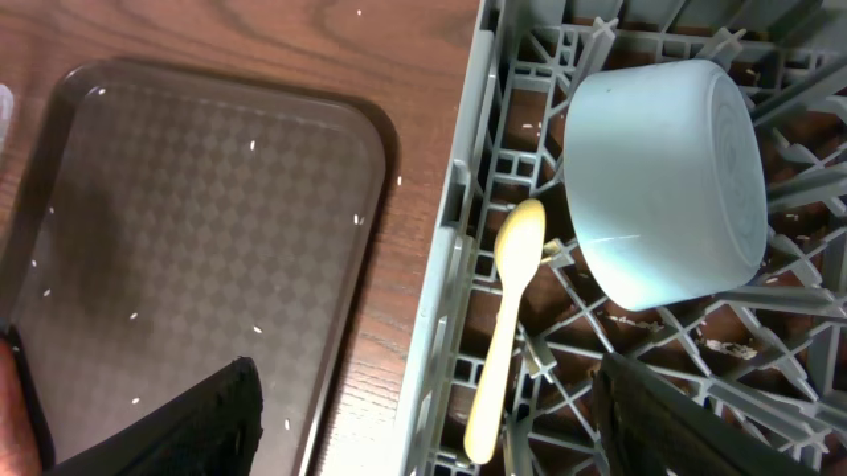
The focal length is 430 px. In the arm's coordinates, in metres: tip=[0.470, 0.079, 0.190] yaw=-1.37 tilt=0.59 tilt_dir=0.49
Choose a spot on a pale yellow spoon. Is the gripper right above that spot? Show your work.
Pale yellow spoon: at (519, 243)
Where the gripper would land: (473, 328)
Offset right in the picture: about 0.029 m
Offset up in the picture: about 0.051 m
Picture right, in the arm's axes = (cos(yaw), sin(yaw)) = (cos(-1.37), sin(-1.37)) = (0.199, -0.980)
Picture up, in the arm's axes = (-sin(yaw), cos(yaw)) = (0.980, 0.199)
Move = offset right * picture right + offset up * picture up = 0.029 * (0.199, -0.980) + 0.051 * (0.980, 0.199) = (0.056, -0.018) m
New position = tip + move = (0.470, 0.079) + (0.056, -0.018) = (0.526, 0.061) m
Length of the move = sqrt(0.056^2 + (-0.018)^2) = 0.059 m
Lined up (within 0.02 m)? 0.059 >= 0.02, so no
